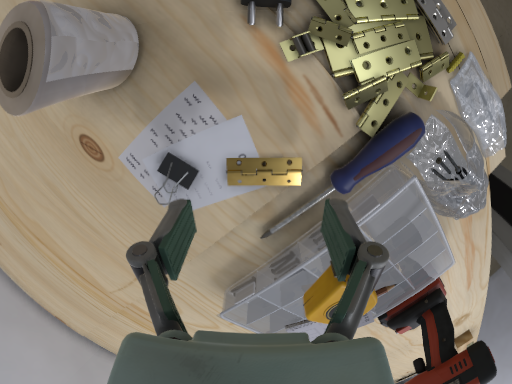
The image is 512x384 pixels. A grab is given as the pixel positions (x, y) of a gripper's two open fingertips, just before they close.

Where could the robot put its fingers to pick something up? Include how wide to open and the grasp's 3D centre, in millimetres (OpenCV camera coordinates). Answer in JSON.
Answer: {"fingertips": [[150, 158], [199, 194]], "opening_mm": 54, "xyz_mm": [-72, -14, 196]}

